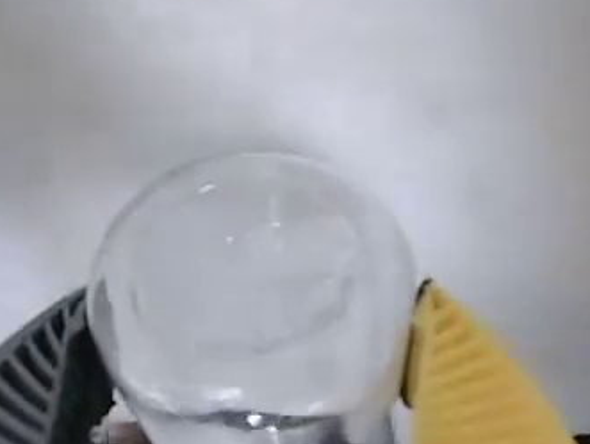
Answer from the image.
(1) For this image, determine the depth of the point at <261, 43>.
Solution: ~109 mm
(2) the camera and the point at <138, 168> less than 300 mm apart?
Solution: yep
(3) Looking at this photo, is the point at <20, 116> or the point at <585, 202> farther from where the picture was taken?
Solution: the point at <585, 202>
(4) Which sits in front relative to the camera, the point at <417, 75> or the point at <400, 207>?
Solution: the point at <417, 75>
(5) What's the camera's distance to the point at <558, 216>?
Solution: ~140 mm
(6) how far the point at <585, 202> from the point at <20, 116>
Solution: ~91 mm
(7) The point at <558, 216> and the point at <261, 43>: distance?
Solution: ~61 mm
